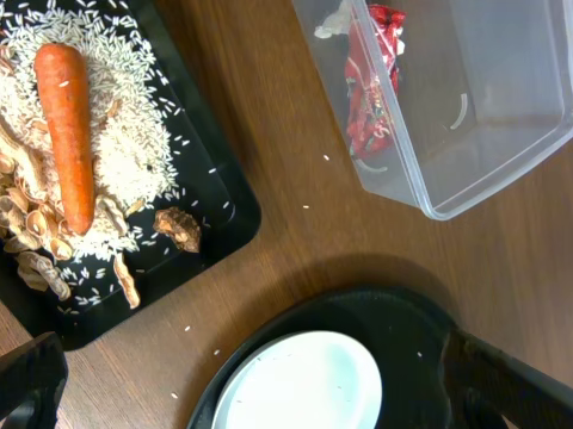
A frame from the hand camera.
[request] Give me the range from the camera to pixel <406, 185>. I need it in inches. Round it. Number only.
[reply] 12
[request] Which is the more distant of pixel <236, 280> and pixel <383, 143>?
[reply] pixel <236, 280>
[request] How far back from the lens is pixel <37, 263> in inches? Round it. Number only.
[reply] 11
[request] i need the depth for pixel <306, 260>
I need it in inches. Round it. Number only.
[reply] 15
[request] Let me know the depth of pixel <436, 302>. I need it in inches. Round it. Number only.
[reply] 18
[request] Would you say pixel <207, 336> sits under 30 in away from the camera? Reply YES or NO.
[reply] YES
[request] What's the straight distance from pixel <37, 263> over to pixel <383, 143> in inches? Round it. Number only.
[reply] 11
[request] Could you work out the distance between pixel <207, 336> and pixel <406, 185> in inches? Round it. Number only.
[reply] 9
